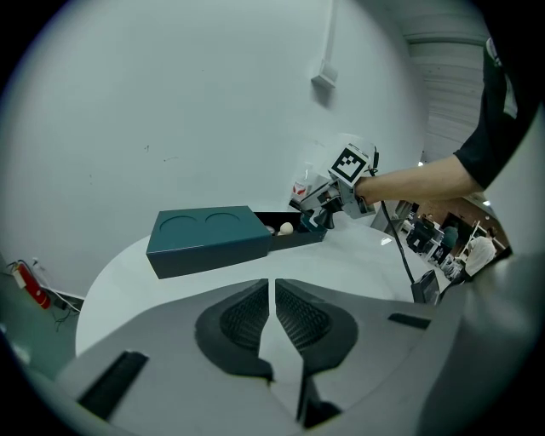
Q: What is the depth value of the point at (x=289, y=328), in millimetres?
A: 84 mm
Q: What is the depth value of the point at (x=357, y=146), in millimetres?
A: 336 mm
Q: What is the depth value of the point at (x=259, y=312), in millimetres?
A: 88 mm
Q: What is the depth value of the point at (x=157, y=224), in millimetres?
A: 221 mm
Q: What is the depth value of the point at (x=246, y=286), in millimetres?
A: 92 mm
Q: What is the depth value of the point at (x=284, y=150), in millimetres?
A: 422 mm
